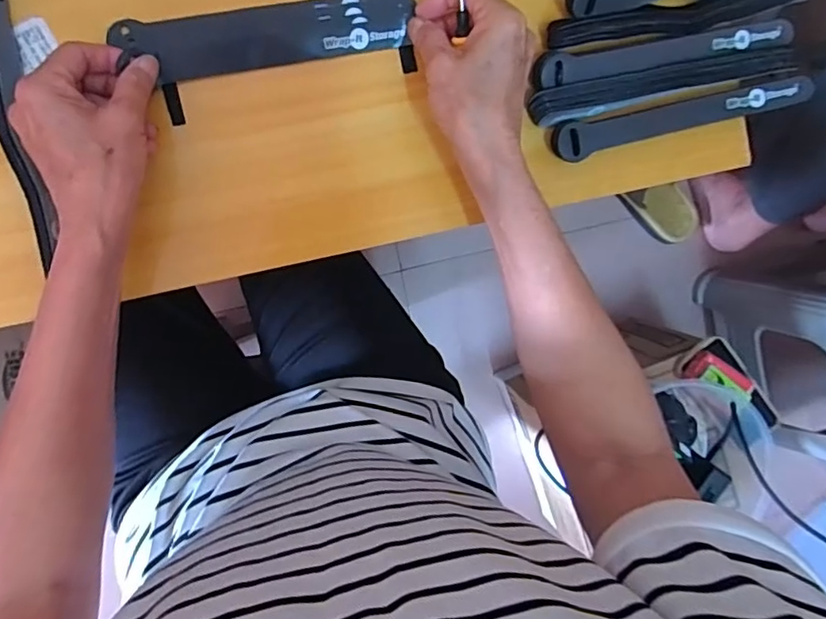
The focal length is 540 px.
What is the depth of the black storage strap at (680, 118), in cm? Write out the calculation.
Edges: (551, 146), (811, 82)
Actual size ≈ 19.5 cm
Apparent size = √((811 − 551)² + (146 − 82)²) = 268 px
Depth = focal length × actual size ÷ apparent size = 540 × 19.5 ÷ 268 = 39.3 cm
